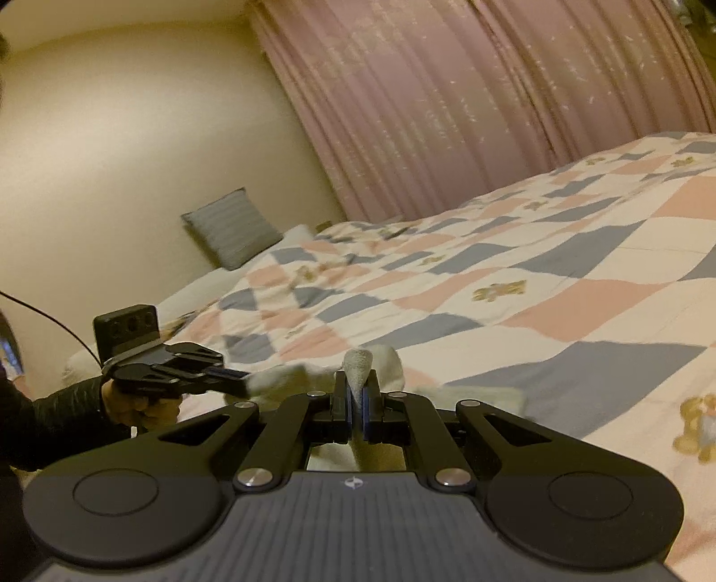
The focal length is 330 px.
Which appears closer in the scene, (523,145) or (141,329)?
(141,329)

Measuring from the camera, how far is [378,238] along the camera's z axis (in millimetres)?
1362

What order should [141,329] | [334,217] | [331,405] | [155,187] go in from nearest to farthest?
[331,405], [141,329], [155,187], [334,217]

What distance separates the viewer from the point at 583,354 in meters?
0.24

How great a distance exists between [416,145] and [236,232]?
114.5cm

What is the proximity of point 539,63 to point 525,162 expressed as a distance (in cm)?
56.7

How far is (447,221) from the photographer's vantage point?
1104 mm

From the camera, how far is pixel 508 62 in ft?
4.08

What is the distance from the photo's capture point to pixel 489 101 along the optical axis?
1.45 m

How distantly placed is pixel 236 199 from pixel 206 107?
2.387ft

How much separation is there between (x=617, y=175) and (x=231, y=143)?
1.96m

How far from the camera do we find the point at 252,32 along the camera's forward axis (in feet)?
6.51

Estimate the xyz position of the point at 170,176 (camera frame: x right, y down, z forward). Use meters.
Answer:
(-0.994, -0.685, 1.486)

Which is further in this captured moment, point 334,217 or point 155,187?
point 334,217

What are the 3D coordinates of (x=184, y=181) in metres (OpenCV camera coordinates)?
(-0.932, -0.665, 1.543)

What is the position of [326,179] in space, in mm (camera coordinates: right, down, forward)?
(-217, -897, 2277)

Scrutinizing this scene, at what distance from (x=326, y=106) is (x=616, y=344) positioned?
226.7 centimetres

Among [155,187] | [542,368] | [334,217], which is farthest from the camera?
[334,217]

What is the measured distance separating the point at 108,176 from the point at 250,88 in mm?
1224

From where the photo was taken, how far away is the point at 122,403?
323 millimetres

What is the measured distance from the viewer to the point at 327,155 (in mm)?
2115

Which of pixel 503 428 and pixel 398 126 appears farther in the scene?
pixel 398 126

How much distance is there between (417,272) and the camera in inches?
29.82
